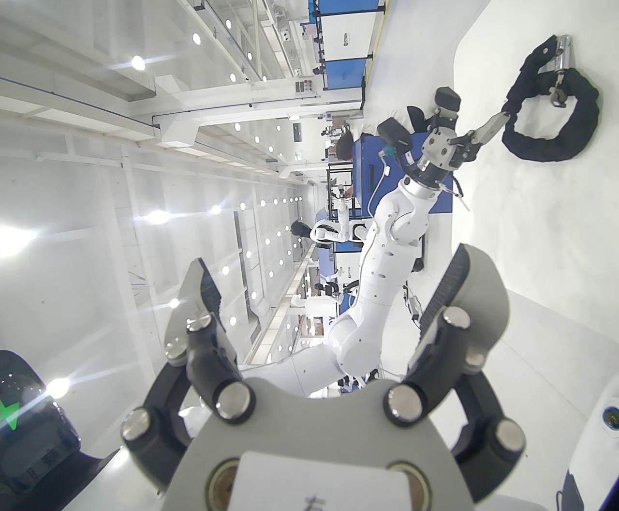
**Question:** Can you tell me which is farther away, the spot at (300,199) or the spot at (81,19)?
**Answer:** the spot at (300,199)

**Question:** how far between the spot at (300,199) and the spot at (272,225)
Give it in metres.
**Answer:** 1.37 m

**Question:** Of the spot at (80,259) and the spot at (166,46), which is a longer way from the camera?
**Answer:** the spot at (166,46)

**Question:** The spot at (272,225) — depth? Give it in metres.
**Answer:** 7.92 m

